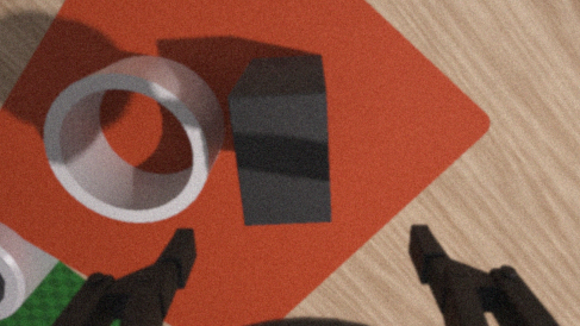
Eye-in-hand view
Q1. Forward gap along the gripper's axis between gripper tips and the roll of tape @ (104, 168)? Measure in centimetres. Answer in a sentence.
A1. Depth-wise, along the approach, the roll of tape @ (104, 168) lies in front of the fingers by 12.0cm.

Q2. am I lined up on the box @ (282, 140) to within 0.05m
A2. yes

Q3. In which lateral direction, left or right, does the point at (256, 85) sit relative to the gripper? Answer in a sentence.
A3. Compared with the jaws, the point at (256, 85) is off to the left.

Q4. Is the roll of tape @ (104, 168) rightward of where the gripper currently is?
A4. no

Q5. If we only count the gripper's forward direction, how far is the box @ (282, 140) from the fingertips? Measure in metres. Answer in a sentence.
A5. The fingertips would draw level with the box @ (282, 140) after a forward move of 0.048m.

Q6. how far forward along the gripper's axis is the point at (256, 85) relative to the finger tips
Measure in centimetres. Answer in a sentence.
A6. For the fingertips to be even with the point at (256, 85), the arm must advance 6.7cm.

